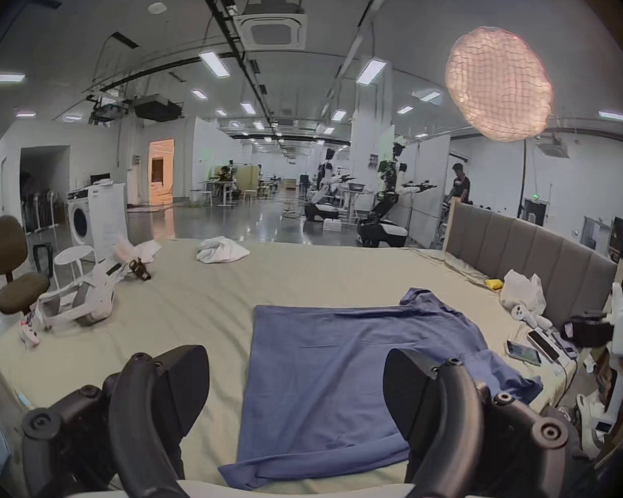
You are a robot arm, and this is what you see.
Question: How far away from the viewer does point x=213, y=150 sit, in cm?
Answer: ~667.6 centimeters

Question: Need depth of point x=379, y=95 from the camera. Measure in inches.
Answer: ~206.9 inches

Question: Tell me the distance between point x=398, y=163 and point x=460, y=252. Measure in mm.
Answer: ~1796 millimeters

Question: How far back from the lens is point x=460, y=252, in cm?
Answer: ~116.1 centimeters

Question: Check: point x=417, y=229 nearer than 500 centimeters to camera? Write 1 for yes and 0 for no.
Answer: 1

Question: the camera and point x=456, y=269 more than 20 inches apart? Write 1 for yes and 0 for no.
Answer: 1

